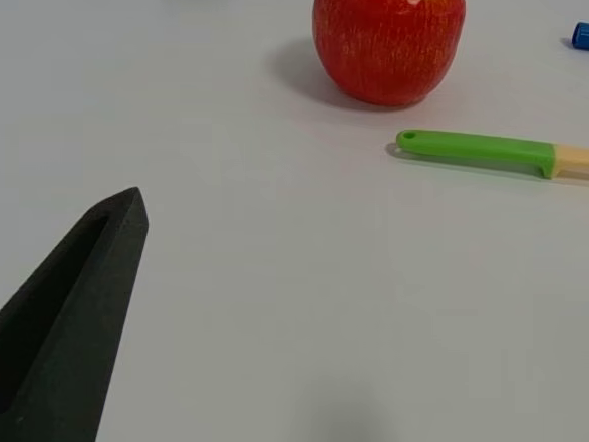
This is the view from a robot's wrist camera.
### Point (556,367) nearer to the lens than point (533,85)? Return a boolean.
True

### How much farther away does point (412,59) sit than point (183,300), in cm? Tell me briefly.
Roughly 7.8 cm farther from the camera.

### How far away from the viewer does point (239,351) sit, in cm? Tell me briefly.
I'd estimate 22.7 cm.

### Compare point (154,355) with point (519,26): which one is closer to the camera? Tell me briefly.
Point (154,355) is nearer.

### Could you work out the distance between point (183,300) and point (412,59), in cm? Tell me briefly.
I get 16.9 cm.

